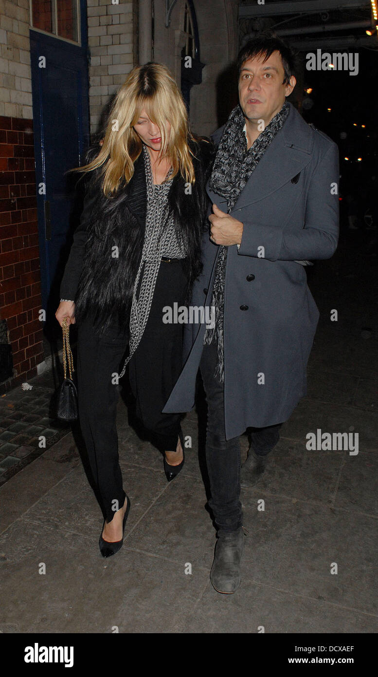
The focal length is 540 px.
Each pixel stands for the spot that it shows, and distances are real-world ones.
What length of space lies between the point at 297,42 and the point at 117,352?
12.5 meters

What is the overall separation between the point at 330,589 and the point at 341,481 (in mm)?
972

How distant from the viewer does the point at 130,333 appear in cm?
264

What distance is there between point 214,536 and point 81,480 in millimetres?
961

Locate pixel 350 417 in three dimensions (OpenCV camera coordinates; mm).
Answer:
(1290, 631, 4344)

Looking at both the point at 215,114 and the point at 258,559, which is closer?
the point at 258,559

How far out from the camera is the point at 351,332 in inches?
259

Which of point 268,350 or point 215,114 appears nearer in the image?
point 268,350

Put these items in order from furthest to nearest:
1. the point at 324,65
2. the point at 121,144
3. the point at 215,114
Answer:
1. the point at 215,114
2. the point at 324,65
3. the point at 121,144

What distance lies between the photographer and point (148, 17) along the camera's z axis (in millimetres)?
6004

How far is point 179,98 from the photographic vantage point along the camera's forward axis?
2.44 metres

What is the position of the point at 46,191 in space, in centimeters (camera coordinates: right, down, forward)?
(-141, -146, 539)

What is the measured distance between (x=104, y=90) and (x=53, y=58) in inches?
33.8

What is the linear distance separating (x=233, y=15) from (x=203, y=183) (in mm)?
8046

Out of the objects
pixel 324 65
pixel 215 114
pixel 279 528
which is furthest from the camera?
pixel 215 114

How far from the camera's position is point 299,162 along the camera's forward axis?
238 centimetres

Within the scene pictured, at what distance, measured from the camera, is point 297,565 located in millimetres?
2691

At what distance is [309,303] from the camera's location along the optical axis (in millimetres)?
2725

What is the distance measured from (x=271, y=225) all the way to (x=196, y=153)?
20.9 inches

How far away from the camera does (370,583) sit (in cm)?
257

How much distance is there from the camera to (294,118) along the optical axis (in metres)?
2.47

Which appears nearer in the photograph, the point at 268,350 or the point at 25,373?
the point at 268,350

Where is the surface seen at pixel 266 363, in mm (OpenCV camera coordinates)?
(364, 115, 2557)
